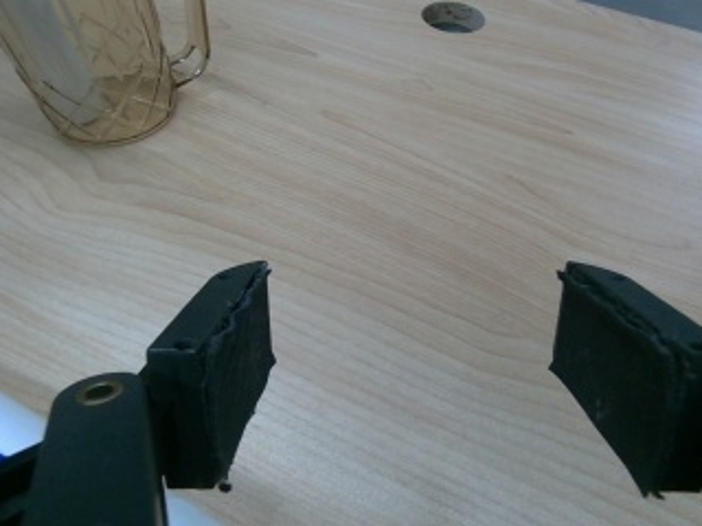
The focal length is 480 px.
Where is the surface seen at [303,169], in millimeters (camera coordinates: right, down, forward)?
(-25, -50, 259)

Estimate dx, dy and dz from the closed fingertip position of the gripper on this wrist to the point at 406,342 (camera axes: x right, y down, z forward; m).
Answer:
(0.010, 0.027, 0.086)

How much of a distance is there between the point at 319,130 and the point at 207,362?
22.8 centimetres

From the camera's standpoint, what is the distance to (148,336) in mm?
199

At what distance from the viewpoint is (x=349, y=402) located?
18.3 cm

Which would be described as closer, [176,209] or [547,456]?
[547,456]

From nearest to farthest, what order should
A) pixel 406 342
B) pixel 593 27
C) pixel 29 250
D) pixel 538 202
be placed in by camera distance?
pixel 406 342, pixel 29 250, pixel 538 202, pixel 593 27

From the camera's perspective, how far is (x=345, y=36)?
34.2 centimetres

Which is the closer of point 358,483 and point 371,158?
point 358,483

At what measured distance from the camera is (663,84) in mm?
317

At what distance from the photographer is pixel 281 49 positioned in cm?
33.0

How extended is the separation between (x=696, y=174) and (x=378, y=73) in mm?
202

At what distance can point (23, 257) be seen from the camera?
0.727 ft

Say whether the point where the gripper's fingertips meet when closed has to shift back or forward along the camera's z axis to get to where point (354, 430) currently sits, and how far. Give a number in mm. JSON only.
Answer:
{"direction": "forward", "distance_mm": 65}

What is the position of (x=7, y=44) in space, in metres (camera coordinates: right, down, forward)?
(-0.159, -0.101, 0.227)

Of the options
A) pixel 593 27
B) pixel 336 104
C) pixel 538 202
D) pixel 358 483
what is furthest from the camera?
pixel 593 27

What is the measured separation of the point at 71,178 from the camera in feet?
0.825

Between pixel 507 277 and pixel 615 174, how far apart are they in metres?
0.105

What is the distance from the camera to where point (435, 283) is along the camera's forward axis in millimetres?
216

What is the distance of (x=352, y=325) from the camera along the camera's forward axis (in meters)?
0.203

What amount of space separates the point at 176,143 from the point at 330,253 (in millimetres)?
116

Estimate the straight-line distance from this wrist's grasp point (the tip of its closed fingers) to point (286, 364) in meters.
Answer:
0.095

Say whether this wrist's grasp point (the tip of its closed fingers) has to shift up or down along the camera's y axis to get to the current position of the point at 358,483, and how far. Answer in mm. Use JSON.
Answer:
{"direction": "down", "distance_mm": 70}

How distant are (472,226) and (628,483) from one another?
0.415ft

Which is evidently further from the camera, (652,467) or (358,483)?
(358,483)

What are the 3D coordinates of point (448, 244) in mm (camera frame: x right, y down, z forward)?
(48, -9, 230)

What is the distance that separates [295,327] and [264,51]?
21.6 cm
